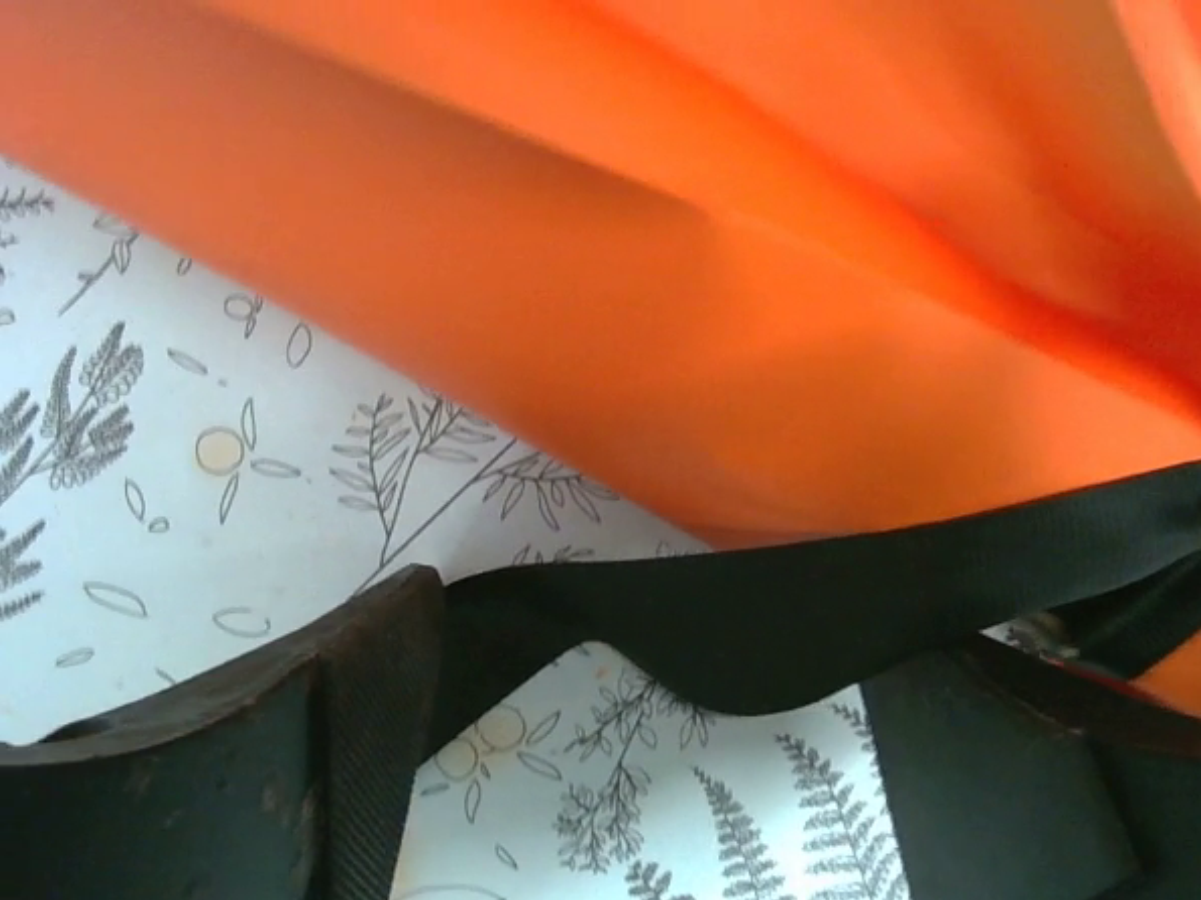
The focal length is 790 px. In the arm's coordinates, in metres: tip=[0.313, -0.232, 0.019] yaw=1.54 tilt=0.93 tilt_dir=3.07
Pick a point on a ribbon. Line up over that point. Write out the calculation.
Ribbon: pixel (806, 616)
Going straight down, the gripper lands at: (642, 585)
Error right in the image ≈ 0.024 m
Error up in the image ≈ -0.003 m
Image right, in the arm's axes = (cos(yaw), sin(yaw)) = (cos(1.54), sin(1.54)) = (0.031, 1.000)
Image up, in the arm's axes = (-sin(yaw), cos(yaw)) = (-1.000, 0.031)
Move = error right · image right + error up · image up = 0.024 · (0.031, 1.000) + (-0.003) · (-1.000, 0.031) = (0.004, 0.024) m
Target = tip + move = (0.313, -0.232) + (0.004, 0.024) = (0.317, -0.208) m
Length of the move = √(0.004² + 0.024²) = 0.024 m
Already lined up (within 0.02 m)? 0.024 ≥ 0.02, so no
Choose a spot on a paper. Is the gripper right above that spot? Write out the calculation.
Paper: pixel (705, 303)
Going straight down, the gripper lands at: (642, 585)
Error right in the image ≈ 0.007 m
Error up in the image ≈ 0.042 m
Image right, in the arm's axes = (cos(yaw), sin(yaw)) = (cos(1.54), sin(1.54)) = (0.031, 1.000)
Image up, in the arm's axes = (-sin(yaw), cos(yaw)) = (-1.000, 0.031)
Move = error right · image right + error up · image up = 0.007 · (0.031, 1.000) + 0.042 · (-1.000, 0.031) = (-0.042, 0.008) m
Target = tip + move = (0.313, -0.232) + (-0.042, 0.008) = (0.271, -0.224) m
Length of the move = √((-0.042)² + 0.008²) = 0.043 m
Lined up (within 0.02 m)? 0.043 ≥ 0.02, so no
